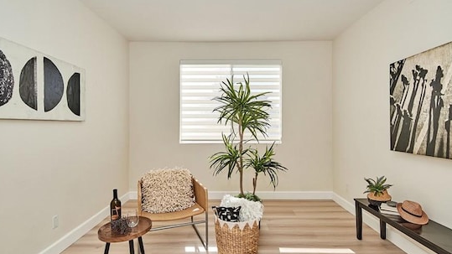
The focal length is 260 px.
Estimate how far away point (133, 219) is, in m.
2.055
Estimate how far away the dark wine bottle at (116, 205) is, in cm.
208.0
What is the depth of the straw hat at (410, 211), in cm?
212.7
